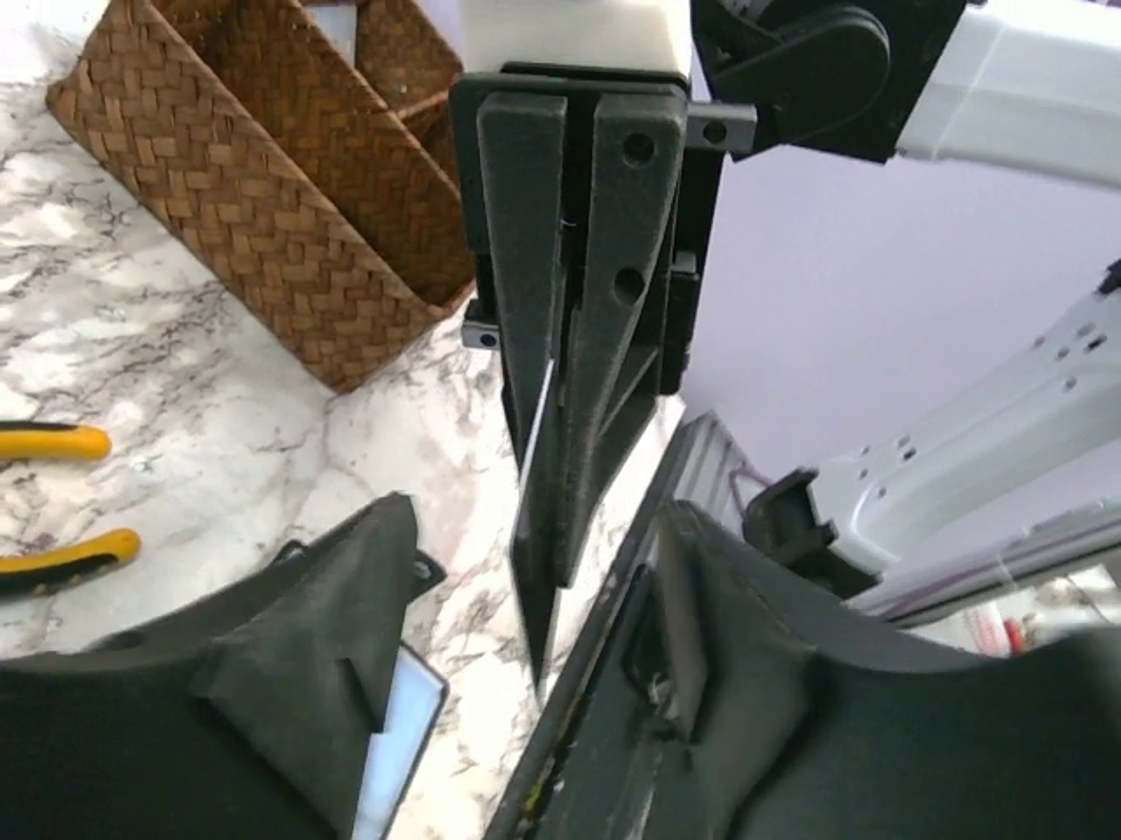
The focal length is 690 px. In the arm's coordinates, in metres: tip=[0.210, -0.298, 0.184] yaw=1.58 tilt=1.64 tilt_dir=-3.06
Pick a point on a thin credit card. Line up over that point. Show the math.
Thin credit card: at (417, 692)
Spot straight below the gripper: (172, 731)
Gap right in the image ≈ 0.091 m
Gap up in the image ≈ 0.043 m
Image right, in the arm's axes = (cos(yaw), sin(yaw)) = (cos(1.58), sin(1.58)) = (-0.009, 1.000)
Image up, in the arm's axes = (-sin(yaw), cos(yaw)) = (-1.000, -0.009)
Move = gap right × image right + gap up × image up = 0.091 × (-0.009, 1.000) + 0.043 × (-1.000, -0.009) = (-0.044, 0.091) m
New position = tip + move = (0.210, -0.298) + (-0.044, 0.091) = (0.166, -0.207) m
Distance to move = √((-0.044)² + 0.091²) = 0.101 m
Already lined up (within 0.02 m)? 0.101 ≥ 0.02, so no
